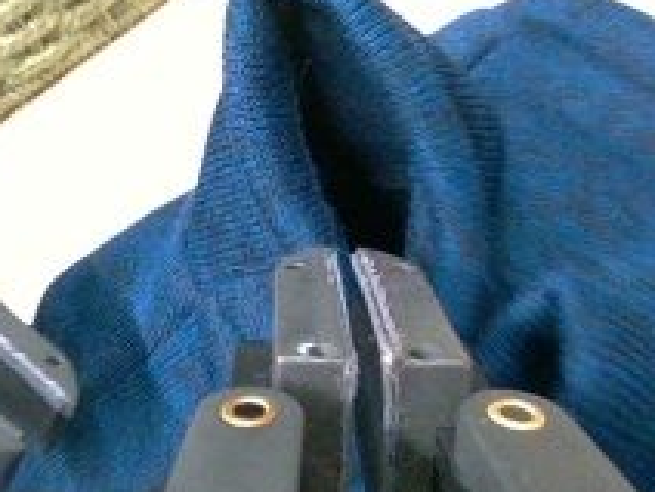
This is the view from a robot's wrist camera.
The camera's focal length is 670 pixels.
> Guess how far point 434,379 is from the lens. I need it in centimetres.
Its depth is about 7.5 centimetres.
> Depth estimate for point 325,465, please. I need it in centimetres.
Roughly 7.6 centimetres.
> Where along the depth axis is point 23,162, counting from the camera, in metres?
About 0.250 metres from the camera.
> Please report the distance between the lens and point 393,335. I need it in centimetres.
It's 8.1 centimetres away.
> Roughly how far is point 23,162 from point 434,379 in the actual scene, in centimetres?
It's about 22.2 centimetres.
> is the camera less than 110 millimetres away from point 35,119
No.
